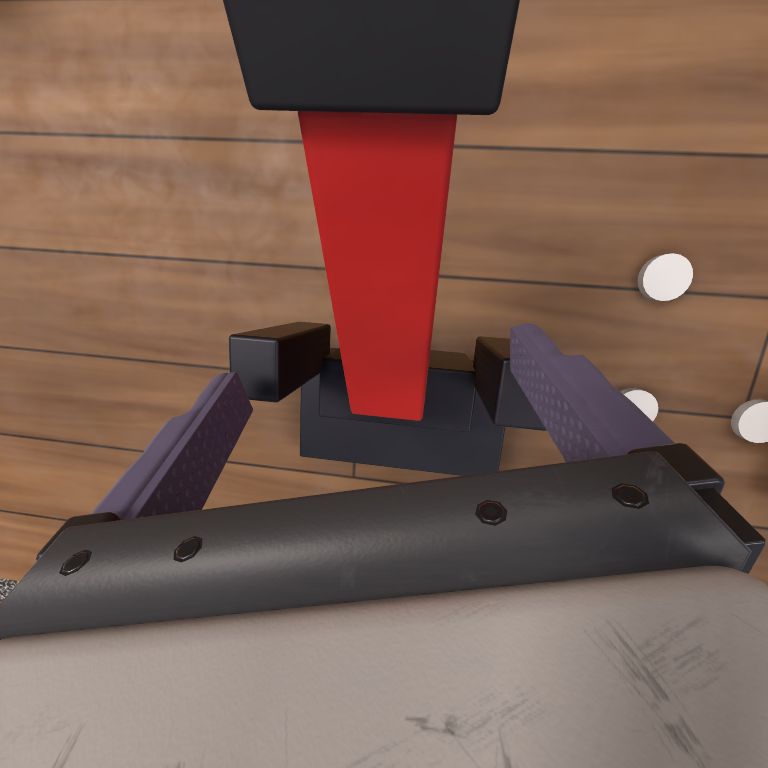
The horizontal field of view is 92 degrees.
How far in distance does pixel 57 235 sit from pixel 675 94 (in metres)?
0.536

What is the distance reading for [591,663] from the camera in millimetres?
39

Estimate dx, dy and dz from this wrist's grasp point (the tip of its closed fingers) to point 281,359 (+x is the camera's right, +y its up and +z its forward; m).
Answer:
(-0.042, 0.006, 0.015)

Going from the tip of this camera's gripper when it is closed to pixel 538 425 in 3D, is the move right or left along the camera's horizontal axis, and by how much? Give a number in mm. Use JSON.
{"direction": "right", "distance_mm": 70}

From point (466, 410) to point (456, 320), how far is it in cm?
12.0

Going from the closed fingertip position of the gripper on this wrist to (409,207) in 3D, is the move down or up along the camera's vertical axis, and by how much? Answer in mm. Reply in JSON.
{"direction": "up", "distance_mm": 41}

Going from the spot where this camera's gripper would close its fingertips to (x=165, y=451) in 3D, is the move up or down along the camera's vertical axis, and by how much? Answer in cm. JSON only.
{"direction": "down", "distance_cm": 2.6}

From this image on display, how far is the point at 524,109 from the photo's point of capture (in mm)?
284

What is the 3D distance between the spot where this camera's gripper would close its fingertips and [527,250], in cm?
22.3

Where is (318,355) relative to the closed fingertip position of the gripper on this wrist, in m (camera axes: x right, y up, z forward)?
(-0.036, 0.012, 0.073)

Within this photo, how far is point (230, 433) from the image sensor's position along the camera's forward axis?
0.459ft

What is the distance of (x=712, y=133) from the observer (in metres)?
0.273

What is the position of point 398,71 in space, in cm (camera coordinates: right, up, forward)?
(0.3, 5.9, 7.0)

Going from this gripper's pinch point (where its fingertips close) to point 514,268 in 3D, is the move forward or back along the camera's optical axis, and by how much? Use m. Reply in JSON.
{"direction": "forward", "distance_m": 0.158}

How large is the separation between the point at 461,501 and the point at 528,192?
31.0 centimetres

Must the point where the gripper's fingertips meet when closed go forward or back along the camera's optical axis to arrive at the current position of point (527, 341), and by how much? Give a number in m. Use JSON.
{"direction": "back", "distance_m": 0.023}

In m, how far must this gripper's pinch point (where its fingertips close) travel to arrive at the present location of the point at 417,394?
0.024

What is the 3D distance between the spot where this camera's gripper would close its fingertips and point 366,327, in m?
0.024

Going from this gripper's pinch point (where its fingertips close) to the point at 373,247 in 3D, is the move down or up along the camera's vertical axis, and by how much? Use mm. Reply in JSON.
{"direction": "up", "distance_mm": 34}

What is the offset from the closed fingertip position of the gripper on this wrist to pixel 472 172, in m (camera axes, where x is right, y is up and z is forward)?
(0.076, 0.165, 0.145)
